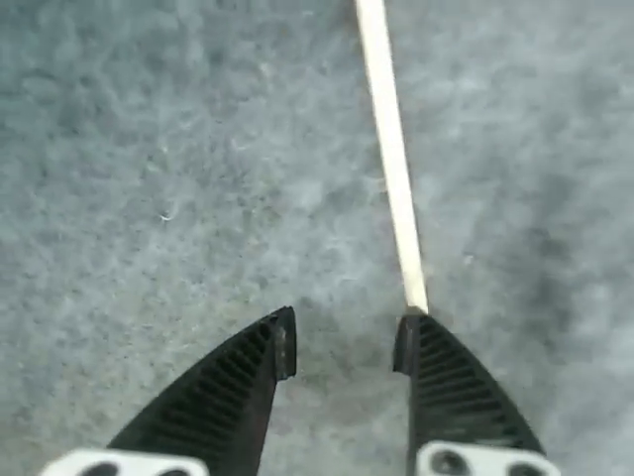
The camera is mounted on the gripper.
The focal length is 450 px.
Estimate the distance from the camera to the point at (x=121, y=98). About 0.114 metres
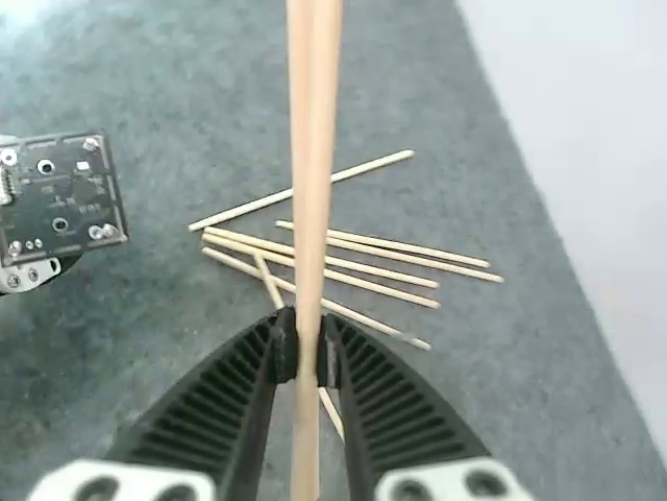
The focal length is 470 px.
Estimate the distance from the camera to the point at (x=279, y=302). About 0.357 metres
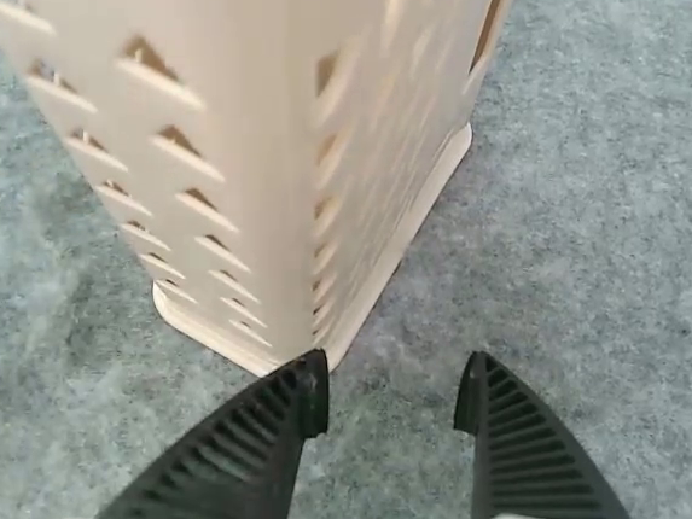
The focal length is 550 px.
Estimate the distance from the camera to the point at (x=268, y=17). About 0.063 metres
